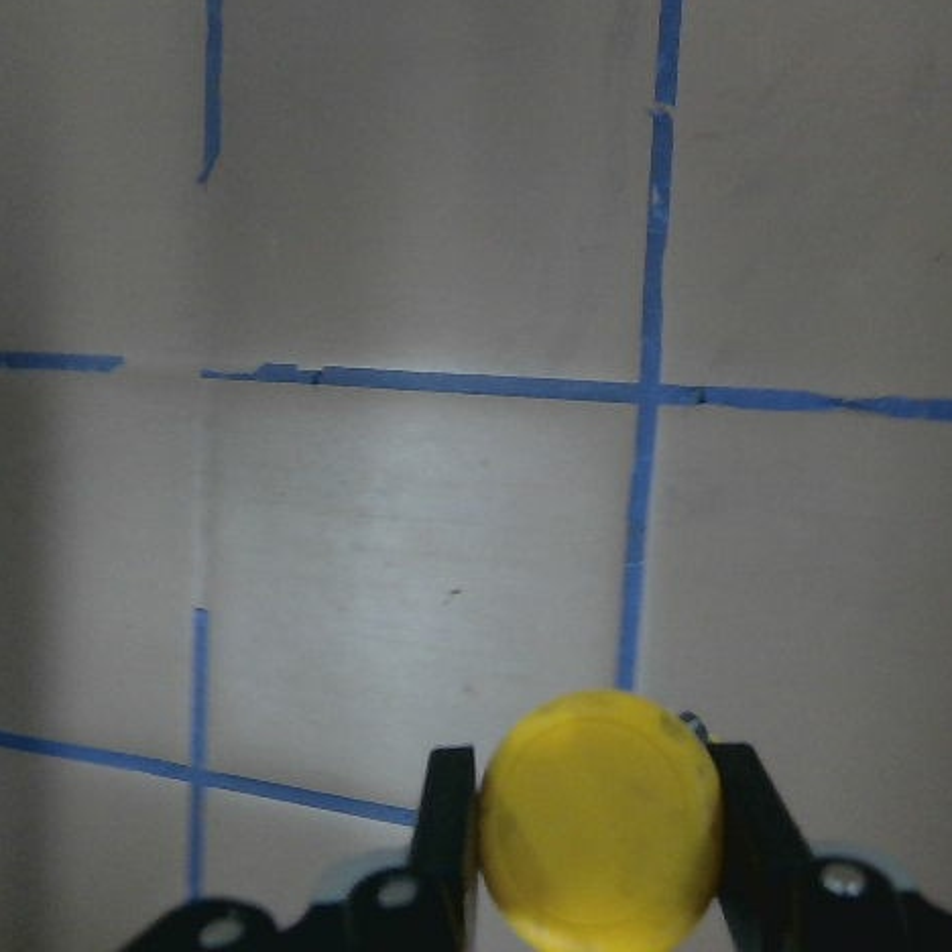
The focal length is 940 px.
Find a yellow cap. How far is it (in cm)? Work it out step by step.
Pixel: (601, 794)
Endpoints: (481, 821), (719, 821)
Span in pixels = 719 - 481 = 238 px
True span: about 3.6 cm
Distance = focal length * true span / span in pixels = 940 * 3.6 / 238 = 14.2 cm
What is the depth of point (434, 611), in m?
0.501
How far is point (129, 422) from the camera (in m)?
0.541
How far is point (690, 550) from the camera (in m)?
0.460
